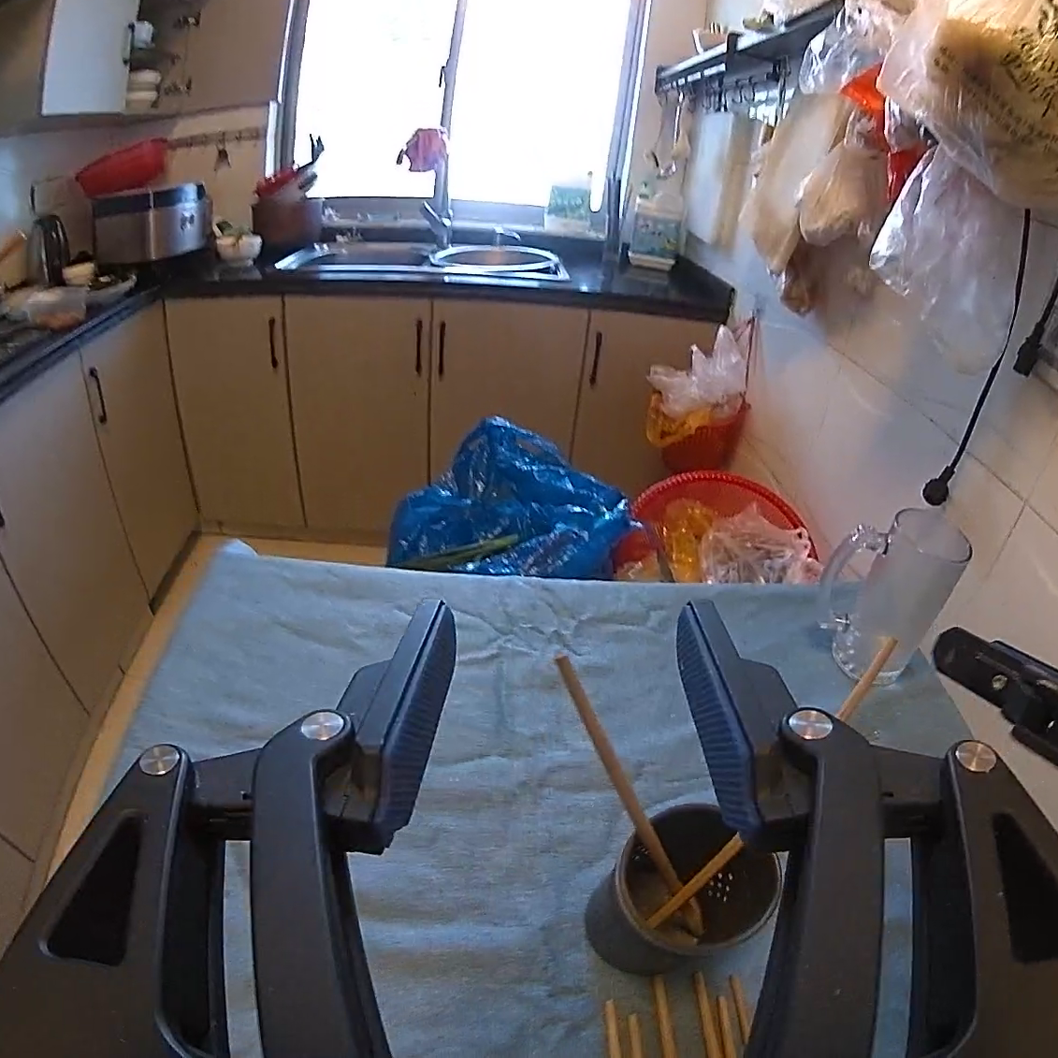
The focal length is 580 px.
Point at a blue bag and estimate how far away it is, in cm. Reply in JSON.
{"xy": [507, 510], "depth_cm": 85.5}
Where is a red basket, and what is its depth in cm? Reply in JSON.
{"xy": [717, 520], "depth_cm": 95.9}
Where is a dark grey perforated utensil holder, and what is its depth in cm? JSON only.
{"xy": [629, 921], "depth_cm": 20.2}
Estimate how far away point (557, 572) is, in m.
0.685
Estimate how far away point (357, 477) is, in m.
1.478
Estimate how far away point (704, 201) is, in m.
1.437
